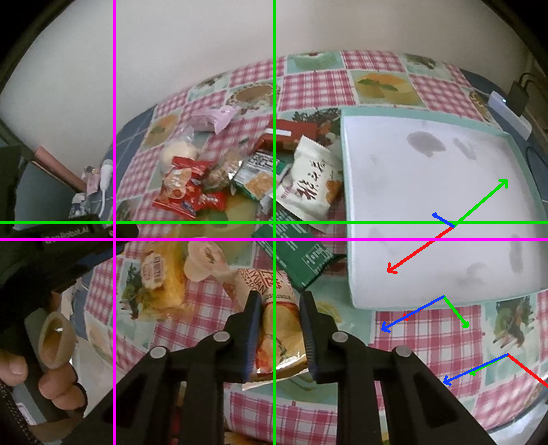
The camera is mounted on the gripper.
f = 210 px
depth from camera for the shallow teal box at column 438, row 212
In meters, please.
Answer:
About 0.165 metres
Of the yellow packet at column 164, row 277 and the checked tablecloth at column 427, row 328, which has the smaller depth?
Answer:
The checked tablecloth
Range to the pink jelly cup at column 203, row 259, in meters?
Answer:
About 0.193 metres
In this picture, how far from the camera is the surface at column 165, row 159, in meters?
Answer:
About 0.266 metres
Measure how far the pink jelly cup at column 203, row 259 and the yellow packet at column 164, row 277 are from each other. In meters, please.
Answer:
About 0.049 metres
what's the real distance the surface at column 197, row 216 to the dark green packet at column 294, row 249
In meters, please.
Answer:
About 0.145 metres
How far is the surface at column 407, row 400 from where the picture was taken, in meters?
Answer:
About 0.041 metres
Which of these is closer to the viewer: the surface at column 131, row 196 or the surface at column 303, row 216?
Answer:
The surface at column 303, row 216
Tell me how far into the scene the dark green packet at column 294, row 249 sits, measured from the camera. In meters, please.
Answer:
About 0.176 metres
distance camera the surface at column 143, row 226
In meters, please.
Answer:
About 0.285 metres
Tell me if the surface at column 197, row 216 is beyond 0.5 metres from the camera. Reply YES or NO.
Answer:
NO
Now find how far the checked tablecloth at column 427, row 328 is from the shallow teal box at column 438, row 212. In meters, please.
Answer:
About 0.112 metres
